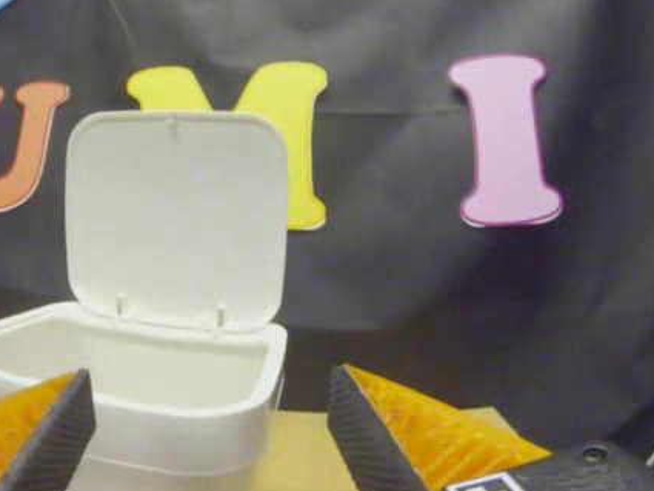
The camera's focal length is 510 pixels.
Operator: The point at (242, 219) or the bin at (128, 468): which one is nearer the camera?
Robot: The bin at (128, 468).
Operator: The point at (17, 357) or the point at (602, 360): which one is nearer the camera?
Robot: The point at (17, 357).
Operator: The point at (440, 342) or the point at (320, 476): which one is nearer the camera?
Robot: The point at (320, 476).
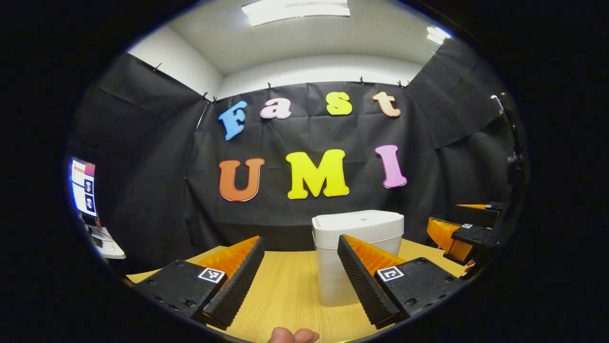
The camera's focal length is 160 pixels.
Operator: The point at (307, 181) or the point at (205, 122): which one is nearer the camera?
Robot: The point at (307, 181).
Operator: The point at (318, 236) or the point at (223, 122): which one is nearer the camera?
Robot: The point at (318, 236).
Operator: The point at (260, 93) or the point at (288, 220): which one is nearer the camera?
Robot: The point at (288, 220).
